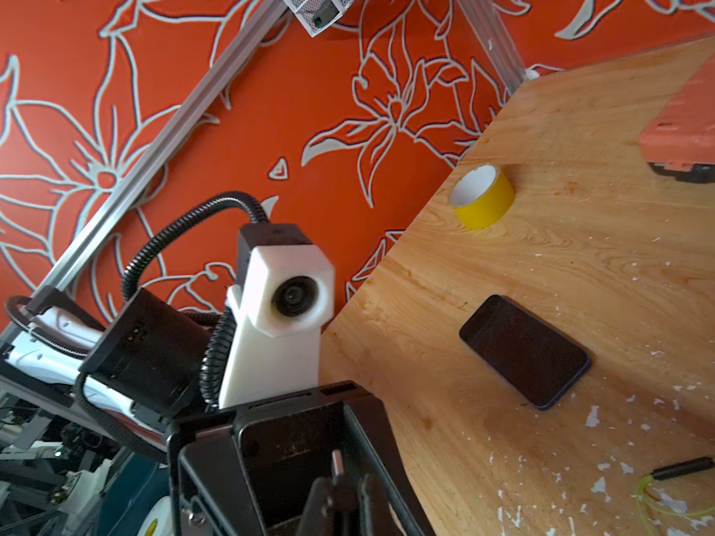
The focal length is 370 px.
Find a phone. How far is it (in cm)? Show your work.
Pixel: (524, 347)
Edge pixels: (500, 374), (547, 324)
Size in pixels = √((547 − 500)² + (374 − 324)²) = 69 px
Real size ≈ 7.3 cm
Depth = focal length × real size ÷ size in pixels = 370 × 7.3 ÷ 69 = 39.1 cm
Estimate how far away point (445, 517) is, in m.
0.37
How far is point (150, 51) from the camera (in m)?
0.58
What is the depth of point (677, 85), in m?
0.47
